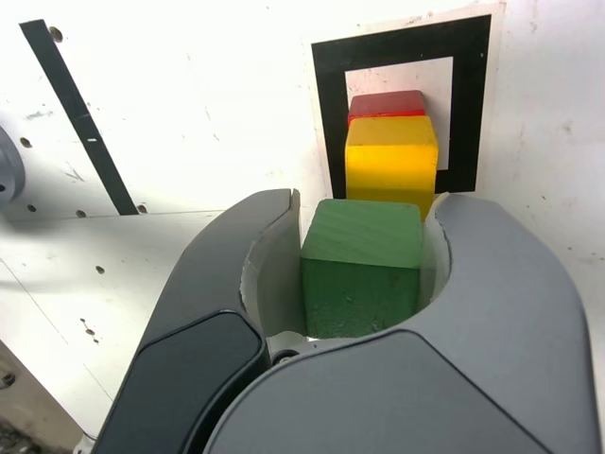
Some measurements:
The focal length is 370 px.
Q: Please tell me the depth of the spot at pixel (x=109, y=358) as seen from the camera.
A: It's 46.4 cm away.
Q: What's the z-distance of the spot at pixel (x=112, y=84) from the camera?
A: Roughly 25.3 cm from the viewpoint.
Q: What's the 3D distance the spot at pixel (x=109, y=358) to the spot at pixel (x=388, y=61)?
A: Roughly 46.6 cm in a straight line.
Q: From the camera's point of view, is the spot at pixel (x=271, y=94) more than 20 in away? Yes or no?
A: no
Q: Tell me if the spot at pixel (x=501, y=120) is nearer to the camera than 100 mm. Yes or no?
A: no
